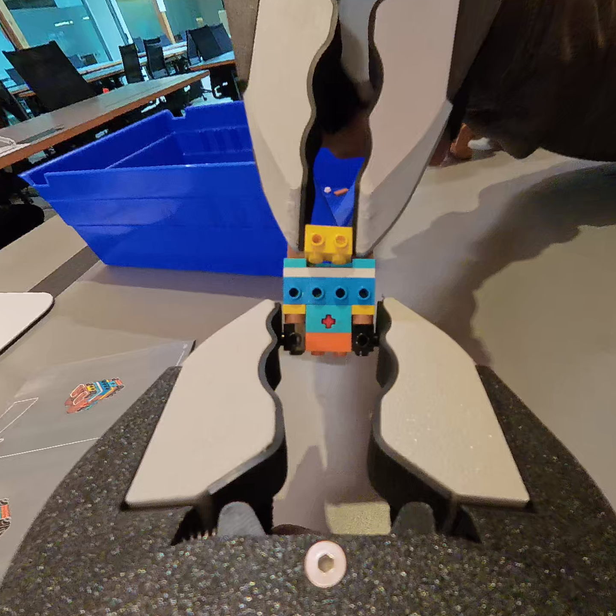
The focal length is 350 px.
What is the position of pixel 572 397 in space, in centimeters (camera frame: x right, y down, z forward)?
(14.3, 4.8, 17.4)

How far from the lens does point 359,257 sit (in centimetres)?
12.9

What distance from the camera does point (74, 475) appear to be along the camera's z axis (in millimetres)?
67

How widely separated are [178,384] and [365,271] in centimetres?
7.1

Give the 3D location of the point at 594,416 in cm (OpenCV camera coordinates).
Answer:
(14.6, 5.6, 16.4)

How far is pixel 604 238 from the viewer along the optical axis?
0.271m

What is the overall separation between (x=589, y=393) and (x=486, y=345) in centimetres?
5.8

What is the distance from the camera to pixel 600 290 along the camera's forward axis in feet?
0.749

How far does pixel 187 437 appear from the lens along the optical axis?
0.073 meters

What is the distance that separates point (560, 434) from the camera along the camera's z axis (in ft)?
0.530

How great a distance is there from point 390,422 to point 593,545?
38mm

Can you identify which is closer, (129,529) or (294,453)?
(129,529)

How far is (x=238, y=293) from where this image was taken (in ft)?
1.020

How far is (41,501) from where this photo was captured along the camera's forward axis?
0.153 meters

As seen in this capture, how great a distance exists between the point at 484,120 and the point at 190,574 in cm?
27.7

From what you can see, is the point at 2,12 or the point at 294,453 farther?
the point at 2,12

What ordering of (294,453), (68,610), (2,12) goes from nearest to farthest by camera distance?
(68,610) < (294,453) < (2,12)

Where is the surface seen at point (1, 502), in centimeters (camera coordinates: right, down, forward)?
(-13.6, 8.8, 15.8)

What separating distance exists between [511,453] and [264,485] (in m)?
0.051

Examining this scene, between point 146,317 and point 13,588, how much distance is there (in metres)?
0.278

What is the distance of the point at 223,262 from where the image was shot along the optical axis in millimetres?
329

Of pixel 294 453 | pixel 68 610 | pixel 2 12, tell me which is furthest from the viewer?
pixel 2 12
